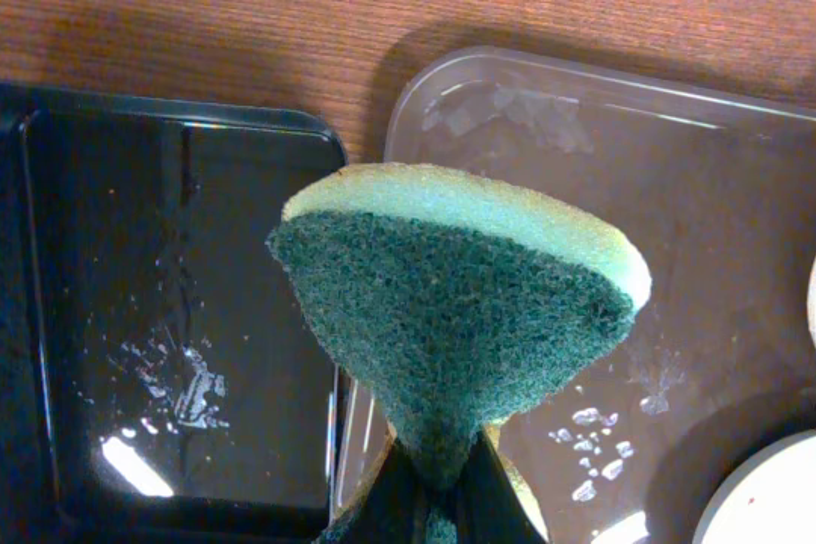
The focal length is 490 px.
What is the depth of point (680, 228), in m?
0.272
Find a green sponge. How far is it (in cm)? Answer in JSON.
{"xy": [473, 287], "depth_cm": 6.9}
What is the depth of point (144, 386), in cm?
28.7
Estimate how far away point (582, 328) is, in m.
0.073
